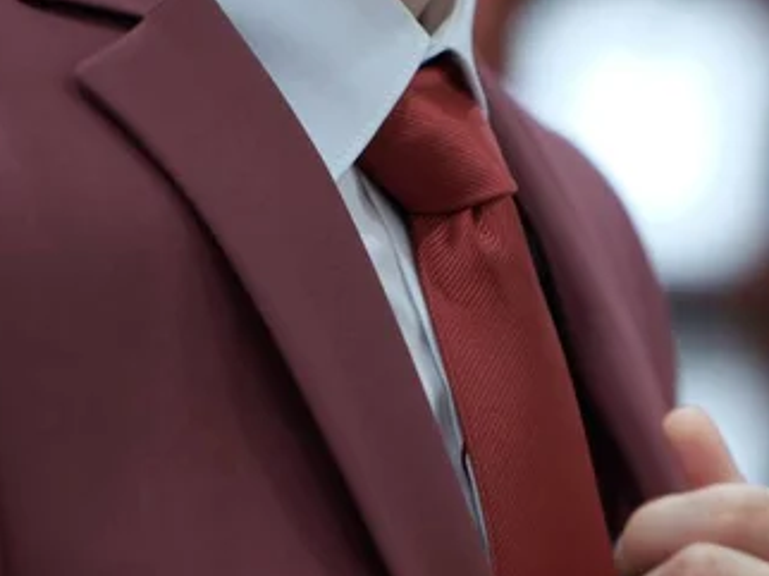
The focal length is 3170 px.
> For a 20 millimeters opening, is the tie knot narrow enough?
No.
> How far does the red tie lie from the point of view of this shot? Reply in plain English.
It's about 1129 millimeters away.
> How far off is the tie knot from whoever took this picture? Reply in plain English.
About 1133 millimeters from the camera.
